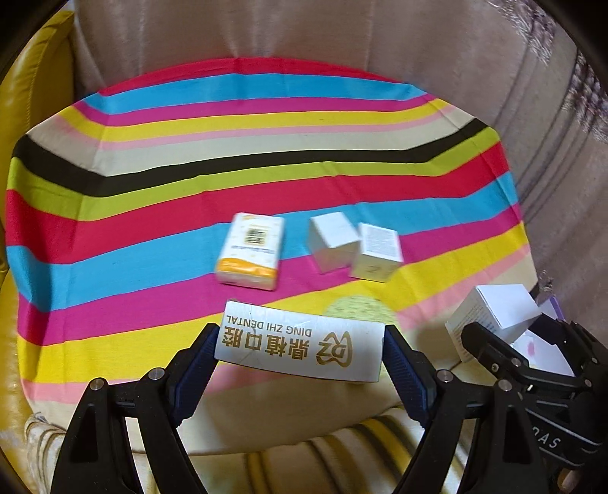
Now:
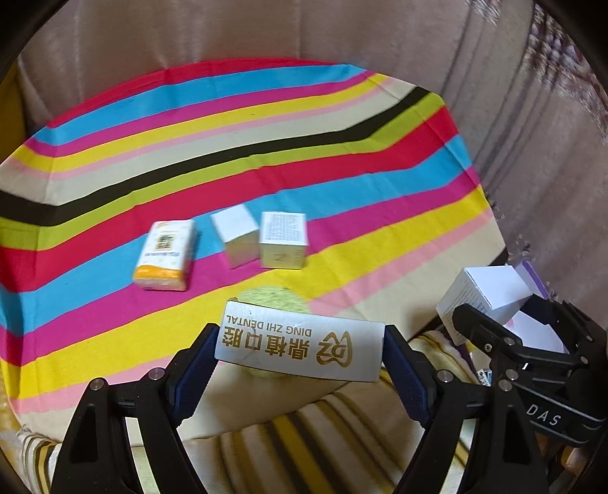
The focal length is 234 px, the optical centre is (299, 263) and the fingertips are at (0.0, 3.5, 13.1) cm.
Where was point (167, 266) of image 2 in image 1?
[260, 262]
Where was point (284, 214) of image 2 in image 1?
[378, 228]
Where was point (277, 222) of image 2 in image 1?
[375, 235]
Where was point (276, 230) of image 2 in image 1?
[374, 243]
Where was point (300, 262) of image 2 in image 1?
[387, 276]
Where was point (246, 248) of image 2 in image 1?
[341, 256]
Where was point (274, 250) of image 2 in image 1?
[371, 262]
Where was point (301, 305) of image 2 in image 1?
[391, 317]
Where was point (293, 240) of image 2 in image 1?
[390, 255]
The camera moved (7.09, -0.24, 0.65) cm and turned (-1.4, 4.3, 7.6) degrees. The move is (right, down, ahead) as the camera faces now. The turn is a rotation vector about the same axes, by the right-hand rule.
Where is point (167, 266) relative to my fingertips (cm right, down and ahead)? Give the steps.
Same point in image 1: (260, 262)
Lens distortion: too large to triangulate
Estimated depth ≈ 18.4 cm
Right of the camera ≈ -11.8 cm
Down from the camera ≈ 0.2 cm
From the fingertips = (right, down, depth) − fingertips = (-11.8, 0.2, 18.4) − (0.0, 3.5, 13.1) = (-11.8, -3.3, 5.3) cm
Is that point where the fingertips would close? no
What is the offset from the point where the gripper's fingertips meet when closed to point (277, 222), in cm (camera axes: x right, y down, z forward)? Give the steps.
Same point in image 1: (375, 235)
Lens distortion: small
Without the rotation = (375, 235) rotated by (1.4, -4.3, -7.6) degrees = (352, 221)
Disparity in x = 352 − 277 = 75 px
Pixels from centre = 352 − 299 = 53 px
Depth = (focal length × move right − pixels from centre × move ahead) / disparity = (234 × 7.09 − 53 × 0.65) / 75 = (1659.06 − 34.45) / 75 = 1624.61 / 75 = 21.7 cm
Right of the camera = (x − centre x) × depth / focal length = (277 − 299) × 21.7 / 234 = -2.0 cm
Down from the camera = (y − centre y) × depth / focal length = (222 − 263) × 21.7 / 234 = -3.8 cm
From the fingertips = (right, down, depth) − fingertips = (-2.0, -3.8, 21.7) − (0.0, 3.5, 13.1) = (-2.0, -7.3, 8.6) cm
Is that point where the fingertips would close? no
